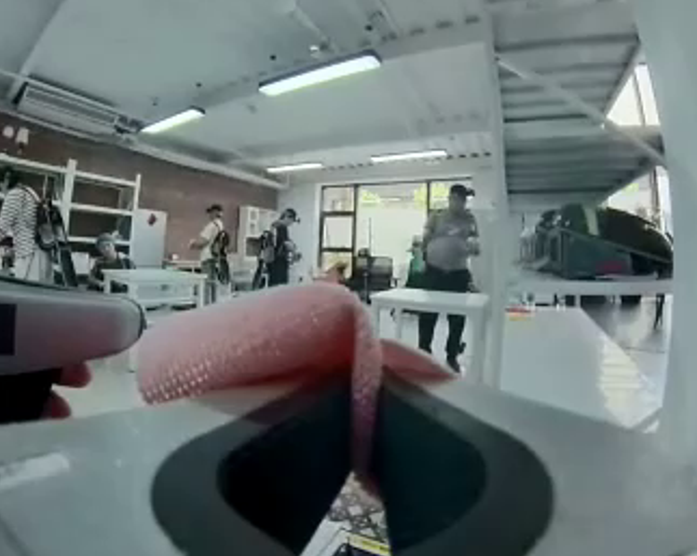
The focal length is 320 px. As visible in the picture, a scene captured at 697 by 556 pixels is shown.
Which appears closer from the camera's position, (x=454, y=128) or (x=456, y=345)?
(x=456, y=345)

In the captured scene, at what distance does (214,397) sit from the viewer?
86 millimetres

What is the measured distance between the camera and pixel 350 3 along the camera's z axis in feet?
6.03

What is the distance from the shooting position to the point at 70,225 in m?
3.45

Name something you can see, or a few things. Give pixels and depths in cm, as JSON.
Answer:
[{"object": "cloth", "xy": [260, 339], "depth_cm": 9.6}]

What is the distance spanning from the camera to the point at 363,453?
109mm

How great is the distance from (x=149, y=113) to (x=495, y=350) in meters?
5.07

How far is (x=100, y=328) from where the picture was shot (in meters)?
0.14

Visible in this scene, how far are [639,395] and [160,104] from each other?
17.054 feet

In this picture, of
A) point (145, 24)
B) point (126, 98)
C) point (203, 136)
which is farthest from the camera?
point (203, 136)

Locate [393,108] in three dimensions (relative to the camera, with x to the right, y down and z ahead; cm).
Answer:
(57.7, -215.5, 372.2)

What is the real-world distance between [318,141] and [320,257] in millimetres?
2084

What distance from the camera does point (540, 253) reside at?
1.13m

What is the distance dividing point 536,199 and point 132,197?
16.163 feet

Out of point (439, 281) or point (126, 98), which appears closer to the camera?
point (439, 281)

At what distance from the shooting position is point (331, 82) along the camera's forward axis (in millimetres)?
3157

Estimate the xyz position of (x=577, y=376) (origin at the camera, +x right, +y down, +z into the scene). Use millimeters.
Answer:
(914, 440, 1162)

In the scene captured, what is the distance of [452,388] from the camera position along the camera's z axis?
0.300 ft
